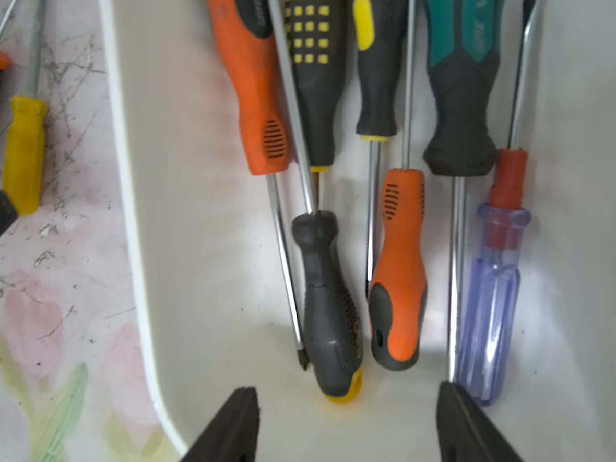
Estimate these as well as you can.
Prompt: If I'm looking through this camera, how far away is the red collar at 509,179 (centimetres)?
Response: Somewhere near 13.1 cm.

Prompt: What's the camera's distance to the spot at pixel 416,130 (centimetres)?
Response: Maybe 15.4 cm.

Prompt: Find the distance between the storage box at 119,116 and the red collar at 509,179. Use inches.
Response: roughly 5.8 in

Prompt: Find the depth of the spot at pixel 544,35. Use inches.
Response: I'd say 4.8 in.

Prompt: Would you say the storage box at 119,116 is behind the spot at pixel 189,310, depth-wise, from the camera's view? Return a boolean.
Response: false

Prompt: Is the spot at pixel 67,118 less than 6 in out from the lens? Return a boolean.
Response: false

